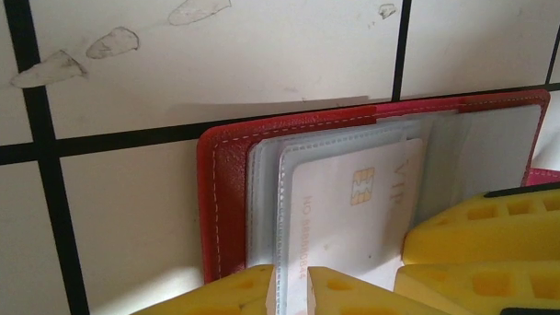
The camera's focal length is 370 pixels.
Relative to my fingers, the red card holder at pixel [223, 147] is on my left.
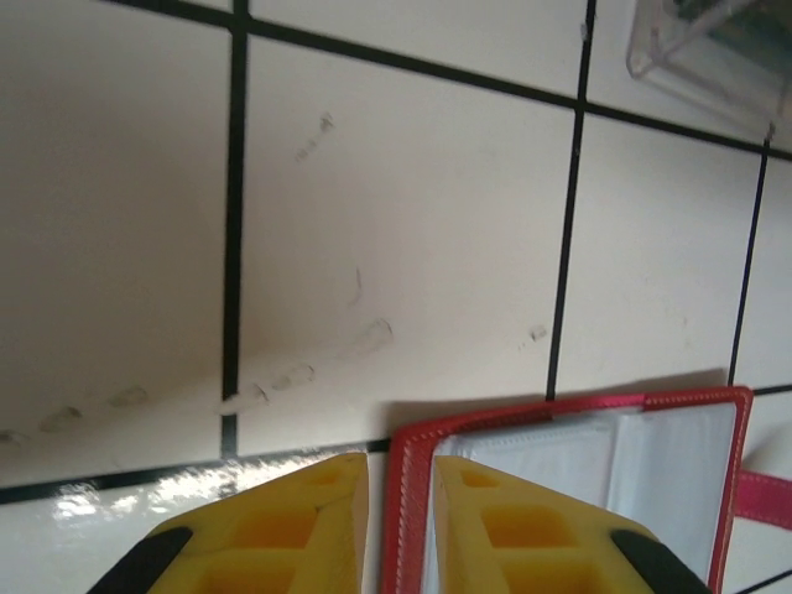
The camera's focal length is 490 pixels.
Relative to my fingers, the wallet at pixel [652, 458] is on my right.
